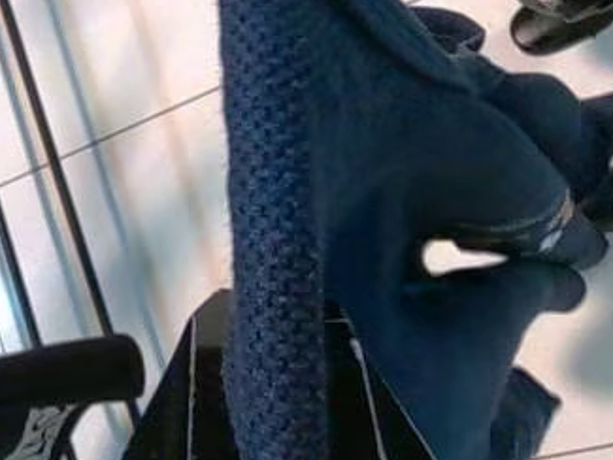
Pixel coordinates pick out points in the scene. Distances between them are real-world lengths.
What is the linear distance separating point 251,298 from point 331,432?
1.7 centimetres

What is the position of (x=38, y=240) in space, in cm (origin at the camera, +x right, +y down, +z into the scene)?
(-34.1, 1.4, 96.2)

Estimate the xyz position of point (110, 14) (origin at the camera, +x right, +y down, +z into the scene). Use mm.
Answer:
(-236, -262, 918)

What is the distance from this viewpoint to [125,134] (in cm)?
91.7

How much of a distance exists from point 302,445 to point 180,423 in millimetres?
14

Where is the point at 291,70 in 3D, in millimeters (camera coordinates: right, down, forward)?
(-1, -13, 65)

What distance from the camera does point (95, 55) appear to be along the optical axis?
0.925 m

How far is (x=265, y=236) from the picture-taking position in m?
0.064

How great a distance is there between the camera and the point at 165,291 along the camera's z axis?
0.901 meters

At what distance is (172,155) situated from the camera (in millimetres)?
896

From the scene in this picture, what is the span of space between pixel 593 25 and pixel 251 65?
2.475ft

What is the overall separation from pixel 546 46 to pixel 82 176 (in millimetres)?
538

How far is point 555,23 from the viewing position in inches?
29.33

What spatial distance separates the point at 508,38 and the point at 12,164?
0.615 meters

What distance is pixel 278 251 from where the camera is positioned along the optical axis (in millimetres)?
64

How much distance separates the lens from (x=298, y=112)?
0.065 m

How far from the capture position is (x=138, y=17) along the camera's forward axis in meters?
0.906
